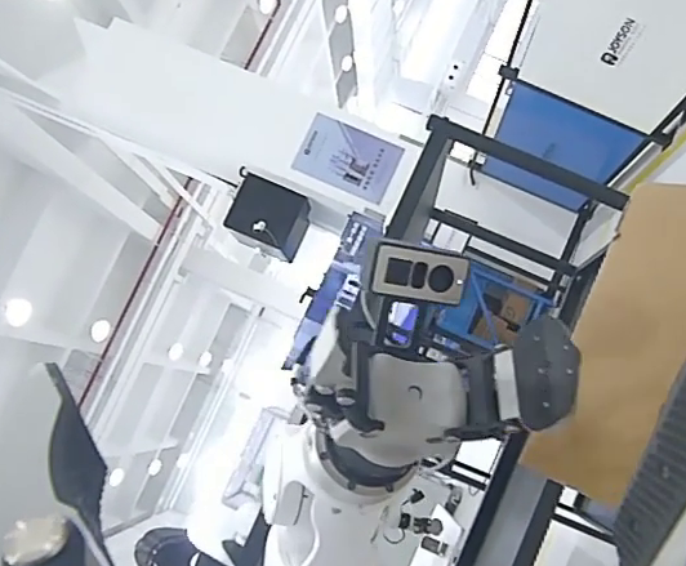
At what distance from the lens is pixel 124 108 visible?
407.0 centimetres

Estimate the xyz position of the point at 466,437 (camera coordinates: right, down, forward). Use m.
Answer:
(0.066, 0.090, 0.335)

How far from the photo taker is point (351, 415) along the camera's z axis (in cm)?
30.9

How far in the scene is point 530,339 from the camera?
31.4cm

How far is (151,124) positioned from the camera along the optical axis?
4.054 m

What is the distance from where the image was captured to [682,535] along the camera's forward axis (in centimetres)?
7.0

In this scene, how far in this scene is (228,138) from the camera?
13.065ft

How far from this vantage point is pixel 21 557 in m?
0.077

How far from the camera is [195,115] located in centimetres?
401.8

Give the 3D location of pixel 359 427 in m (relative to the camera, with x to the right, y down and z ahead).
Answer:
(0.007, 0.078, 0.314)

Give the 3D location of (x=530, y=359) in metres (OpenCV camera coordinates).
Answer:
(0.094, 0.043, 0.308)

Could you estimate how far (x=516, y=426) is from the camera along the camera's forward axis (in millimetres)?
316
